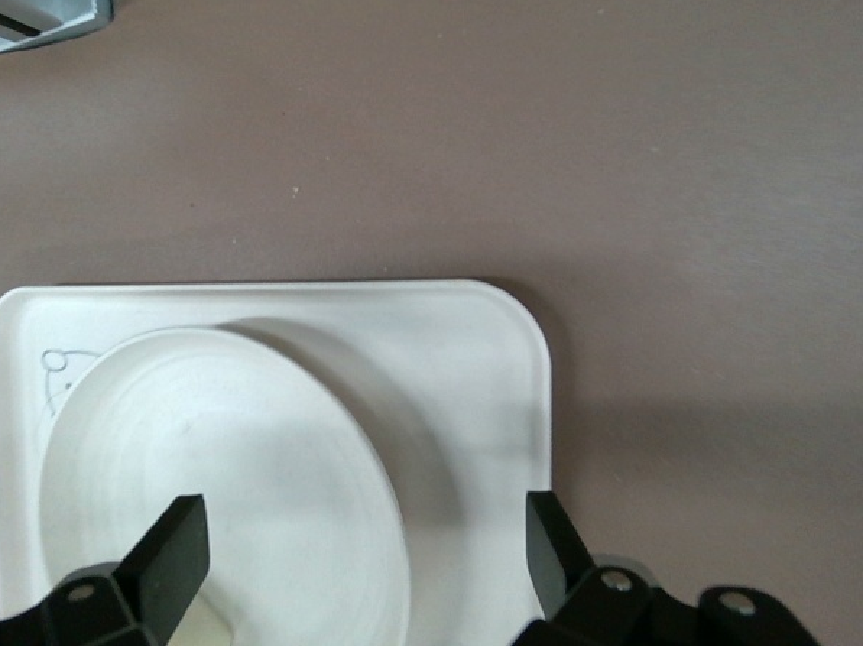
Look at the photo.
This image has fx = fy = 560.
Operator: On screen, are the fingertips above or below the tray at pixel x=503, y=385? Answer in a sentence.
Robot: In the photo, the fingertips are below the tray at pixel x=503, y=385.
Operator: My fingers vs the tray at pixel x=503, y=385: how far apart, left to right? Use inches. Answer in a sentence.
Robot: Lining my fingers up with the tray at pixel x=503, y=385 takes a sideways move of 2.0 in right.
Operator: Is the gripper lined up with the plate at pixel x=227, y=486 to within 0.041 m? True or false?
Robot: false
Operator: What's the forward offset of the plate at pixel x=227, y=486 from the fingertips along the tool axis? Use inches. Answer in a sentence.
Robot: Looking down the gripper's axis, the fingertips are behind the plate at pixel x=227, y=486 by 3.9 in.
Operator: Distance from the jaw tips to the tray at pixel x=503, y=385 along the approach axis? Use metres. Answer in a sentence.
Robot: The tray at pixel x=503, y=385 lies ahead of the gripper tips, along the gripper axis, by 0.059 m.
